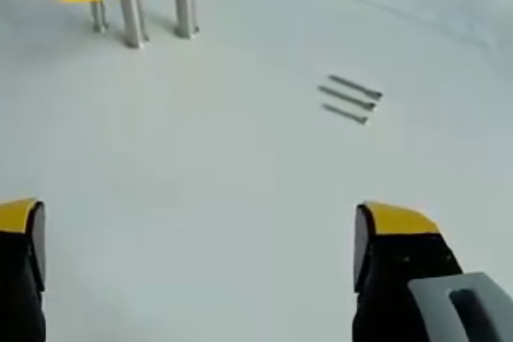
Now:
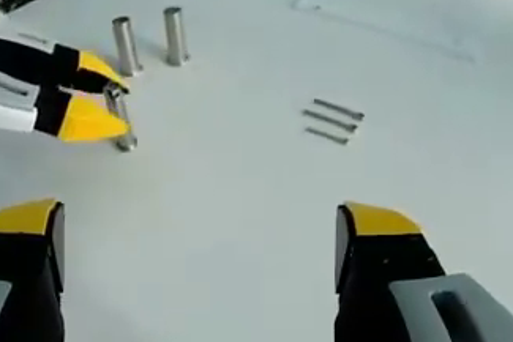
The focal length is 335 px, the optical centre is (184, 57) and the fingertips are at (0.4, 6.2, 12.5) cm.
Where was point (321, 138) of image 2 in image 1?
[338, 116]
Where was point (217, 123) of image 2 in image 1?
[228, 98]
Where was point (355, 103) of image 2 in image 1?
[373, 81]
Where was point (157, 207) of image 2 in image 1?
[161, 186]
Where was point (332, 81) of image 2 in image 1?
[348, 58]
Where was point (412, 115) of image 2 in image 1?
[429, 98]
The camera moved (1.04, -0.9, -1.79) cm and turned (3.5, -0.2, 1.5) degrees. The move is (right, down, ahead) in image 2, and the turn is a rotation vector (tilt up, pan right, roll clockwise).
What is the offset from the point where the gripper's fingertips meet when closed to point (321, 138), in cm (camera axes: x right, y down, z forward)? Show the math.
In image 1: (338, 116)
Lens distortion: too large to triangulate
Estimated depth ≈ 26.0 cm
Right of the camera ≈ 11.6 cm
Down from the camera ≈ 6.9 cm
Offset = (right, down, depth) − fingertips = (11.6, 6.9, 26.0) − (0.4, 6.2, 12.5) = (11.2, 0.7, 13.5) cm
Between the fingers? no
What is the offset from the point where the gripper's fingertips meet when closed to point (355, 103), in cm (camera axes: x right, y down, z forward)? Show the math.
In image 1: (373, 81)
Lens distortion: too large to triangulate
Estimated depth ≈ 29.1 cm
Right of the camera ≈ 16.6 cm
Down from the camera ≈ 4.4 cm
Offset = (right, down, depth) − fingertips = (16.6, 4.4, 29.1) − (0.4, 6.2, 12.5) = (16.2, -1.8, 16.6) cm
Between the fingers? no
